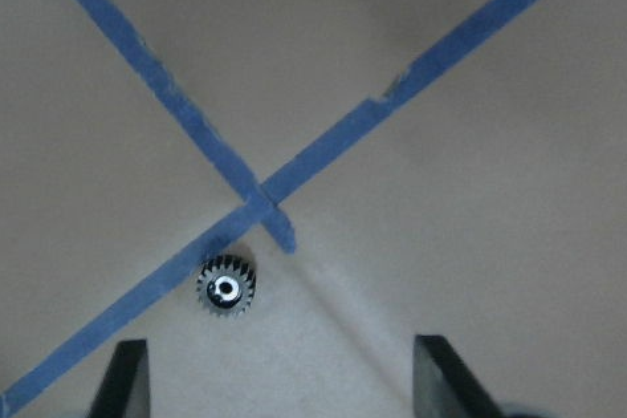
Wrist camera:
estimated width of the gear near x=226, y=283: 22mm
